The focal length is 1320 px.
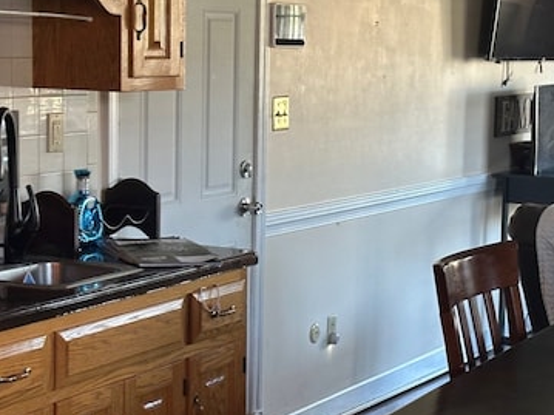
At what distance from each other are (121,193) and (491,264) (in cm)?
130

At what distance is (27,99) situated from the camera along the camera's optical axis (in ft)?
12.7

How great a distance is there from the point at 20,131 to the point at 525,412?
1.96m

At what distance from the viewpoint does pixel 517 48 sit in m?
6.56

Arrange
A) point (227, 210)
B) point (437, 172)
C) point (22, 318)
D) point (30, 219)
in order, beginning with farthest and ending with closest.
point (437, 172) > point (227, 210) > point (30, 219) > point (22, 318)

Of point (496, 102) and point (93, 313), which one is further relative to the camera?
point (496, 102)

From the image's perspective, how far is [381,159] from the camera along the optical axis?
565 cm

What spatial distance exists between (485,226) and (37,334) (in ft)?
12.9

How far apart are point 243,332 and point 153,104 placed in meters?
0.90

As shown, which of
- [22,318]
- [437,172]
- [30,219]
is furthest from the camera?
[437,172]

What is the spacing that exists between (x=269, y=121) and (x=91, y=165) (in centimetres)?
94

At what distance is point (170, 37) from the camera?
12.8ft

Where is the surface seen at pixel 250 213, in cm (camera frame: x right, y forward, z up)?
(-9, 480, -2)

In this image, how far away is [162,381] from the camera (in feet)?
11.5

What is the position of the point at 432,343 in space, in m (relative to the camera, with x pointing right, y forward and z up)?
(0.74, 6.26, -0.64)

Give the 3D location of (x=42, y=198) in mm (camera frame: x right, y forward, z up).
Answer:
(-655, 3716, 26)

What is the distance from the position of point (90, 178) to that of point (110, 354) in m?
0.93

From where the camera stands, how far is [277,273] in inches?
196

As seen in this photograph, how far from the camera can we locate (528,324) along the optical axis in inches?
208

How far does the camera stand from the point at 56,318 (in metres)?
3.10

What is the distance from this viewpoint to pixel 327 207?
5.25 metres

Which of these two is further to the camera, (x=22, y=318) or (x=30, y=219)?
(x=30, y=219)
